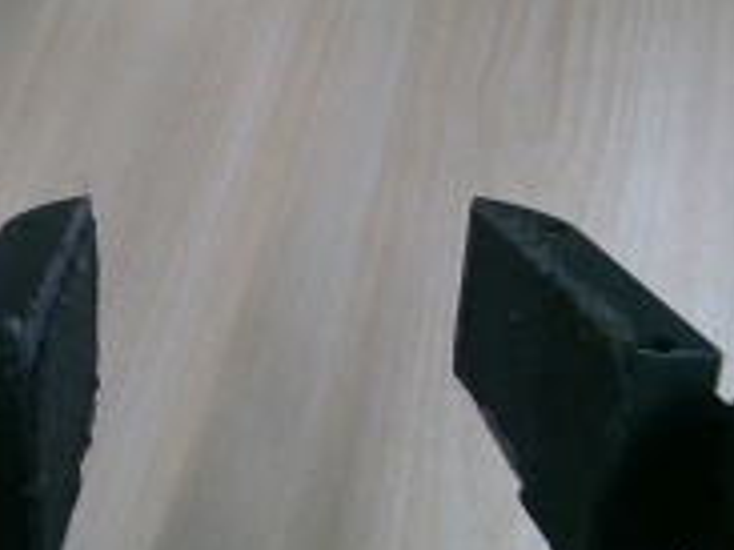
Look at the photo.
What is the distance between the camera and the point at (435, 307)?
20.1 cm
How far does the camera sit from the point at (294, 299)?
19.7 cm
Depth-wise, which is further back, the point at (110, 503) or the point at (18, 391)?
The point at (110, 503)
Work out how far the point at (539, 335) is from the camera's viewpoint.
9.2 cm
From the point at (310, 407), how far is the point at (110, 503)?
4.6 cm
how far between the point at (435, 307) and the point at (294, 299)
3.1 cm
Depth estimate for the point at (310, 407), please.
18.7 cm
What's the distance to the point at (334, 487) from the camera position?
18.1 cm
